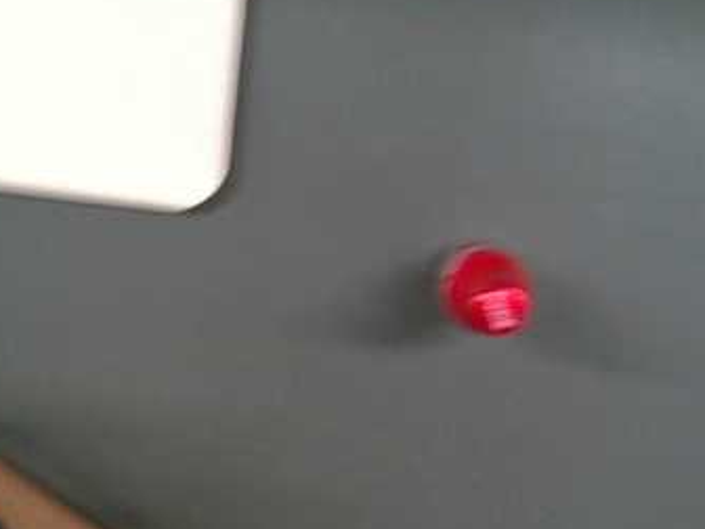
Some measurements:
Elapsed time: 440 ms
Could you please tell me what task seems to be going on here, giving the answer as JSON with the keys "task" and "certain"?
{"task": "unclear; possibly approaching an item on the surface from above", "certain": false}

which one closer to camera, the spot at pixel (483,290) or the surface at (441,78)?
The spot at pixel (483,290)

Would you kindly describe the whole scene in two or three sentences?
A shiny, rounded red object sits on a plain dark grey surface, seen from above and slightly blurred. A flat white item with a rounded corner is partly visible at the upper left. A bit of something brownish shows in the lower left corner.

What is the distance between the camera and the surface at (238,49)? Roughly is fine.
59 centimetres

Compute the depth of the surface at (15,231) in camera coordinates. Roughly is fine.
61 centimetres

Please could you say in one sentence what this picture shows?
The picture shows a glossy red rounded object on a grey surface, with the corner of a flat white item at the upper left.

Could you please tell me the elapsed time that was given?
The elapsed time given is 440 ms.

